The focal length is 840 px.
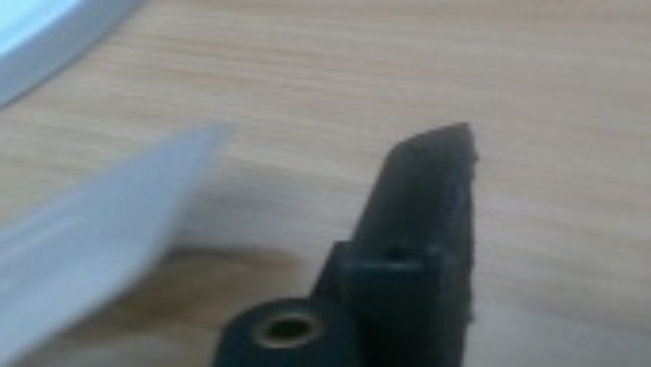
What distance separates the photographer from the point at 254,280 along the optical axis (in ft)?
0.571

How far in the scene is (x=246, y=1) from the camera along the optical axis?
0.232 m

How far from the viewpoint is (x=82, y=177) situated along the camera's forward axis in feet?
0.669

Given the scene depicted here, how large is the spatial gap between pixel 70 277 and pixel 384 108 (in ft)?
0.246

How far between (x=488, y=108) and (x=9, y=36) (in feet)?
0.389

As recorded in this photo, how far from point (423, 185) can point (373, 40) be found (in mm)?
129

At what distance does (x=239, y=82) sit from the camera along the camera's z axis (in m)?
0.212

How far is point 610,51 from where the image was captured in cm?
18.9

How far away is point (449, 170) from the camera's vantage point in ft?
0.295

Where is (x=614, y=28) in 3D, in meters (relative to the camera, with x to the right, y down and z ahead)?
(0.070, -0.038, 0.193)

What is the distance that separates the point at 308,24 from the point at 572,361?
0.380ft

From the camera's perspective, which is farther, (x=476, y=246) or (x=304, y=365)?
(x=476, y=246)

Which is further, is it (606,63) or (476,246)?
(606,63)

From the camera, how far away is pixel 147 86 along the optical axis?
8.63 inches

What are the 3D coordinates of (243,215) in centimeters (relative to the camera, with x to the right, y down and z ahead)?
(-1.6, 0.7, 18.5)

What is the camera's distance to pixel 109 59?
0.751 ft

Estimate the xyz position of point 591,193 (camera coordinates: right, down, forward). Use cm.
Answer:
(5.5, 0.2, 16.6)

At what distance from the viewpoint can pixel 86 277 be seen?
16.0 cm

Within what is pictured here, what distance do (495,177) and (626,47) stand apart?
0.161ft

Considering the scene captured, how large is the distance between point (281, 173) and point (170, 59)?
0.174 feet

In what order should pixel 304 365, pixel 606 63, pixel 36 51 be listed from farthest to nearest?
1. pixel 36 51
2. pixel 606 63
3. pixel 304 365

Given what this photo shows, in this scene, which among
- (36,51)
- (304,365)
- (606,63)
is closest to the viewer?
(304,365)
